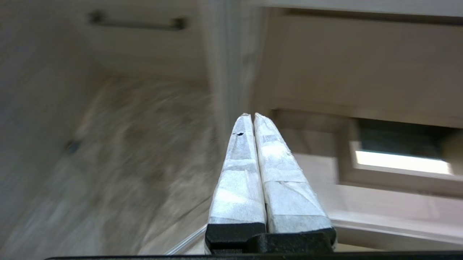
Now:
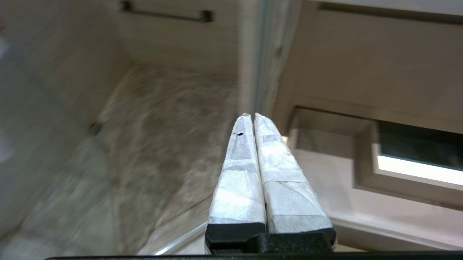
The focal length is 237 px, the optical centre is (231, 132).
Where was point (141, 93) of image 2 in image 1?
[118, 106]
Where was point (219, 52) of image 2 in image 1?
[195, 58]
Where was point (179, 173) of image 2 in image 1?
[163, 185]
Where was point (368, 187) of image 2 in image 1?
[351, 183]
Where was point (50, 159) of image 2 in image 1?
[24, 183]
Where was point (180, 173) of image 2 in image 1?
[164, 185]
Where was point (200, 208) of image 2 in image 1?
[188, 219]
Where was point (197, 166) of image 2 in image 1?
[181, 176]
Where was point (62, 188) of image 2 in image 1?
[39, 212]
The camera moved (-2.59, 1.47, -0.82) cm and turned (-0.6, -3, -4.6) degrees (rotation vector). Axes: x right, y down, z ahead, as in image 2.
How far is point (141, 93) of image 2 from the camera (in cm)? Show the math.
Same point in image 1: (118, 106)
Lens distortion: small
Corrected for the turn = (118, 106) rotated by (0.6, 3, 4.6) degrees = (135, 96)
Parallax in x = 135 - 141 = -6 px, too small to triangulate
Depth: about 125.6 cm
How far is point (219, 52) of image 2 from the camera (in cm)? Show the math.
Same point in image 1: (195, 58)
Lens distortion: small
Corrected for the turn = (195, 58) rotated by (0.6, 3, 4.6) degrees = (214, 54)
Parallax in x = 214 - 219 = -5 px, too small to triangulate
Depth: about 120.7 cm
